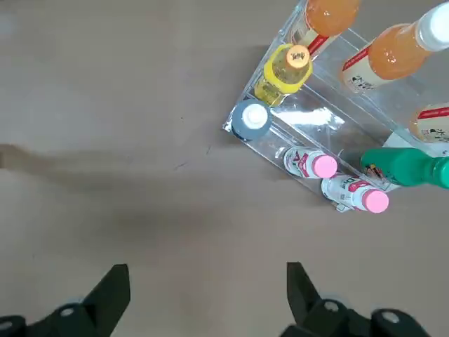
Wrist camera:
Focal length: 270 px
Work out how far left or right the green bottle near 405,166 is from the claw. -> right 293 millimeters
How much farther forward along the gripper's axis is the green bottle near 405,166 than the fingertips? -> 276 millimeters
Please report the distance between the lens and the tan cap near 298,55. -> 331 millimeters
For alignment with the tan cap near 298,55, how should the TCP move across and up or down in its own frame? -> right 97 millimeters, up 172 millimeters
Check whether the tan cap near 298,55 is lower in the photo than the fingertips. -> no
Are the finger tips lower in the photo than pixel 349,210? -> yes
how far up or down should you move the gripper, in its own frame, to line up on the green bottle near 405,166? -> up 28 millimeters
